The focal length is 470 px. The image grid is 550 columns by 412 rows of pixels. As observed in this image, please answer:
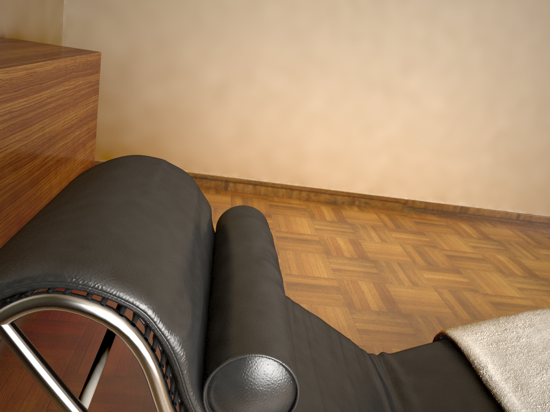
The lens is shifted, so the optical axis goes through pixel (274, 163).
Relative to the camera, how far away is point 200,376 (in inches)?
25.5

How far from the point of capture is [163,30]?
3057 millimetres

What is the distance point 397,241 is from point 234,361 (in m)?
2.49

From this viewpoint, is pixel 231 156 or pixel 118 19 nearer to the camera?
pixel 118 19

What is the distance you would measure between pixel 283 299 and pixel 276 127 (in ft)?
8.35

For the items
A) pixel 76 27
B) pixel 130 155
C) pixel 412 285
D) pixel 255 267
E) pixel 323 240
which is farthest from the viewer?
pixel 76 27

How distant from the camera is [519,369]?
1.11 m

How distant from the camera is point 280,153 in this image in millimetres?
3349

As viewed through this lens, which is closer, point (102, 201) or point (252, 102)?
point (102, 201)

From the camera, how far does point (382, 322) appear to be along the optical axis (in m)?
2.04

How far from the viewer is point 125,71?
3.10 metres

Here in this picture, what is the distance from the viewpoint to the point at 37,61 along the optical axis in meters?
1.59

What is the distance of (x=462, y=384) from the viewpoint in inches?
44.7

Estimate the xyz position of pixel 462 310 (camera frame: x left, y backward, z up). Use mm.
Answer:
(-885, -2243, -698)

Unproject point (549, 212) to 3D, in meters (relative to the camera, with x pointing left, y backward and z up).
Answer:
(-2.12, -3.67, -0.38)

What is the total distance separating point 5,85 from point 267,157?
214cm

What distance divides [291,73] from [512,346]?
91.8 inches

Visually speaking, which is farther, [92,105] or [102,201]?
[92,105]

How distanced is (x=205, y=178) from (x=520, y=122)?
231 cm

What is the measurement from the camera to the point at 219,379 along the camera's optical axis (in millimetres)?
622

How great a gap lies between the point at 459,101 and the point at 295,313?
8.74 ft

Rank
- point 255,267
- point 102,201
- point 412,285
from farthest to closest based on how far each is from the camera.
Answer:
point 412,285 → point 255,267 → point 102,201

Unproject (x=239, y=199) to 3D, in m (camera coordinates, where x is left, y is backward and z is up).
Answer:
(0.24, -3.24, -0.25)
